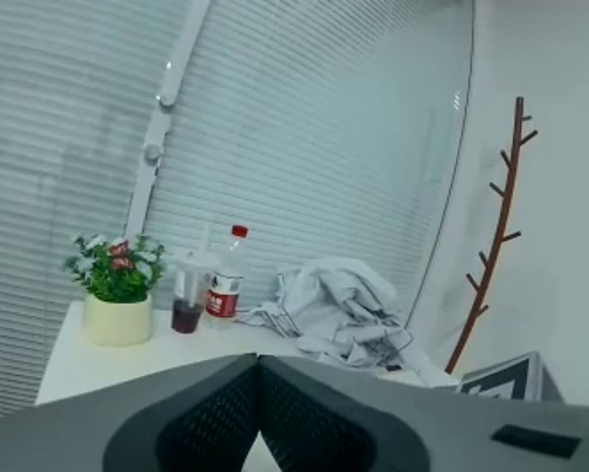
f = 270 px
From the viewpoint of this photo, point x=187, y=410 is 6.2 centimeters away.
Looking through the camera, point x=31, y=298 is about 39.1 centimeters away.
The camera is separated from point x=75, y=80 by 35.0 centimeters.
